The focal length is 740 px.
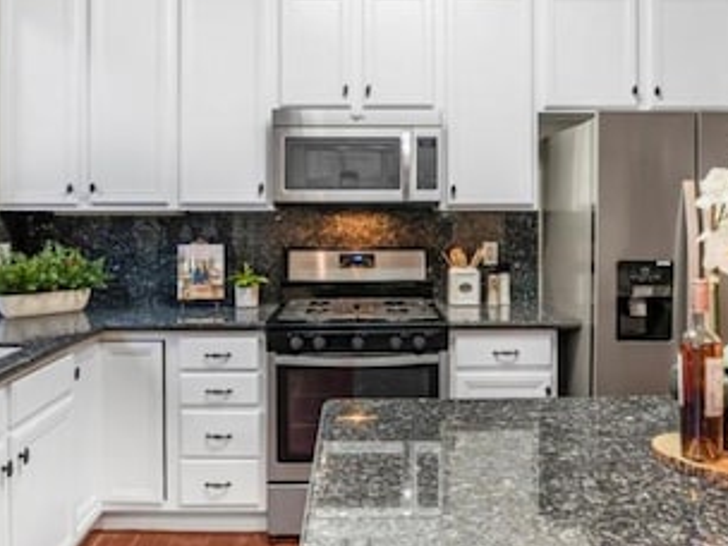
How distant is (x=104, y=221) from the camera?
3.77 m

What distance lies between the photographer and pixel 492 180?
3.47m

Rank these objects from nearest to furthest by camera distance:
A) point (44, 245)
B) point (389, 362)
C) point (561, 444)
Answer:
point (561, 444), point (389, 362), point (44, 245)

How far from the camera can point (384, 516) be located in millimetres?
1220

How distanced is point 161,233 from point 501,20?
2.00 m

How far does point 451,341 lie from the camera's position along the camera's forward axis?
323 centimetres

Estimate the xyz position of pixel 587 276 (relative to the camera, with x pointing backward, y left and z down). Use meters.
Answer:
(-2.99, -0.90, 0.01)

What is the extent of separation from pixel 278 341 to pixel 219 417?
421mm

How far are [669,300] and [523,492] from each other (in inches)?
74.5

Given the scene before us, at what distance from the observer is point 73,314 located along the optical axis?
3341mm

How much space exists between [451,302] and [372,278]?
0.43 metres

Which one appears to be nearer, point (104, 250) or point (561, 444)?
point (561, 444)

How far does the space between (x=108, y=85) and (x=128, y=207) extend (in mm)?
581

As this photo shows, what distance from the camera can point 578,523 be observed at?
3.88ft

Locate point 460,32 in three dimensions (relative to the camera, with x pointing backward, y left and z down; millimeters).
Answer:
(-3406, -460, -1145)

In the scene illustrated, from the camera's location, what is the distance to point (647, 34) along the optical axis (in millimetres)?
3399

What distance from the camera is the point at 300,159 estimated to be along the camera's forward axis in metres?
3.38

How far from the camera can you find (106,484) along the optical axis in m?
3.25

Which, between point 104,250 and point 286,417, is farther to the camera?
point 104,250

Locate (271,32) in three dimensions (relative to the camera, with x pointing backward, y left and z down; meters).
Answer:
(-3.39, 0.43, -1.14)

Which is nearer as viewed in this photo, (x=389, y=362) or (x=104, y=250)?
(x=389, y=362)

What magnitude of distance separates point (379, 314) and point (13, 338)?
1.49 metres

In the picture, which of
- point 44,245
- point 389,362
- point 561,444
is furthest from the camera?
point 44,245
